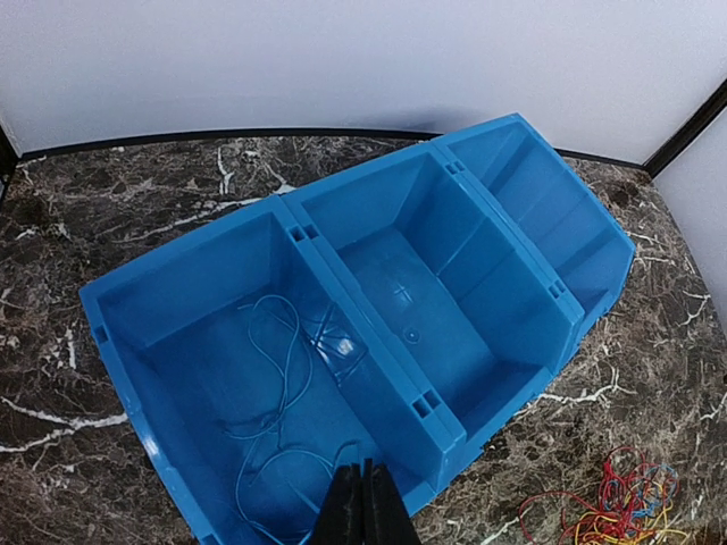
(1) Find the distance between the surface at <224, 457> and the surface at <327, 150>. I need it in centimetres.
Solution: 35.2cm.
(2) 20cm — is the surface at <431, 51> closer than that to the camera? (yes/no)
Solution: No.
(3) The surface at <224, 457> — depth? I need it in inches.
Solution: 10.9in.
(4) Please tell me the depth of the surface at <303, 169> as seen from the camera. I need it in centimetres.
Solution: 43.3cm.
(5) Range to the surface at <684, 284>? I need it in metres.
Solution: 0.514m.
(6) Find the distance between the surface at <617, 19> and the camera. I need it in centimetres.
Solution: 36.4cm.
